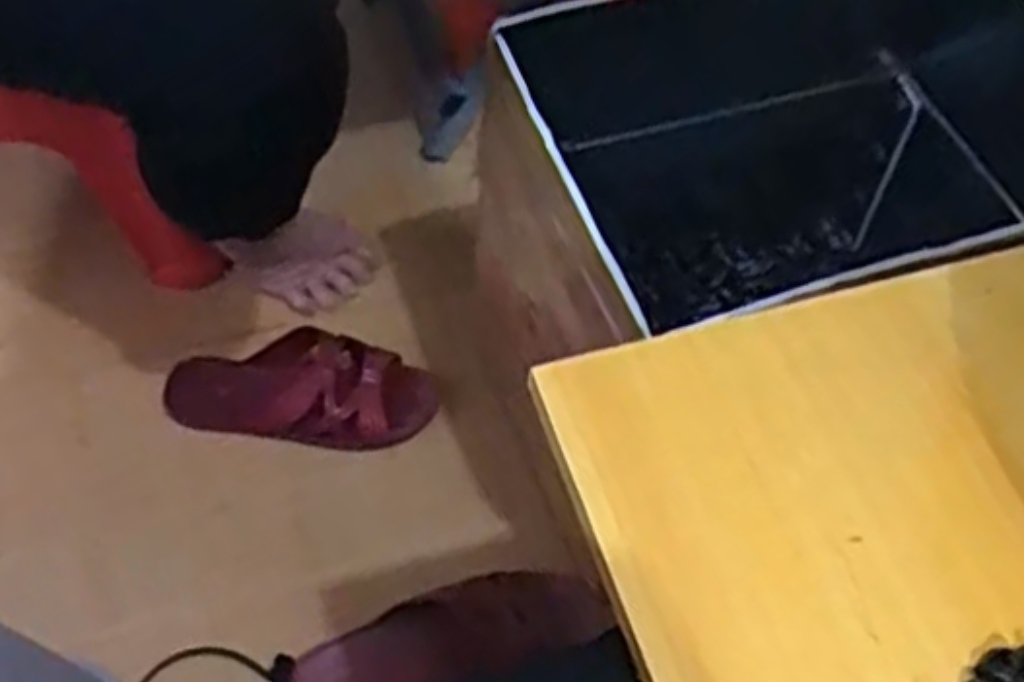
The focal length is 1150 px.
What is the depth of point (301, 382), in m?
0.982
